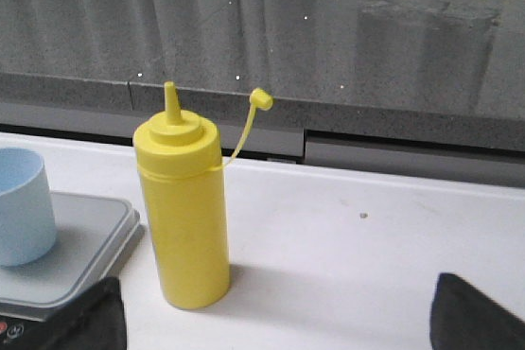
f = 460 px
Operator: Cutting the photo along a vertical line between the cup and the bottle at (177, 144), which half, left or right, would the bottle at (177, 144) end up in?
(a) right
(b) left
Robot: (a) right
Operator: If a visual-servo error is the bottle at (177, 144)'s pixel position minus the cup's, does the x part of that error point left or right?
(a) right
(b) left
Robot: (a) right
Operator: In a top-to-bottom list of what's in the photo, would the cup be placed ahead of the bottle at (177, 144)?
(a) yes
(b) no
Robot: (b) no
